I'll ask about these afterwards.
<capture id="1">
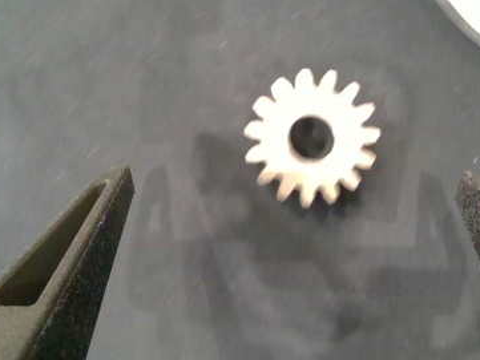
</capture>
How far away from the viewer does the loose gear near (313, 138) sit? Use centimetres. 15.3 centimeters
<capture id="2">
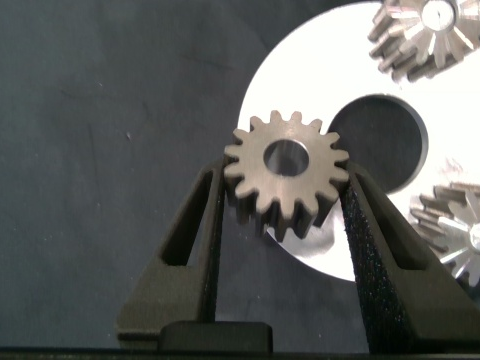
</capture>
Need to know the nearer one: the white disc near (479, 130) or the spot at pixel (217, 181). The spot at pixel (217, 181)
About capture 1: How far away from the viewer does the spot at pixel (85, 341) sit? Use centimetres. 9.2 centimeters
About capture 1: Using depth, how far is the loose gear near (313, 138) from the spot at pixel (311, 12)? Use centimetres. 4.6 centimeters
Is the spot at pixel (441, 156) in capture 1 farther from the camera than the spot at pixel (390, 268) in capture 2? Yes
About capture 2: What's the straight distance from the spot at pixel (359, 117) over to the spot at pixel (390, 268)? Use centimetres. 10.7 centimeters
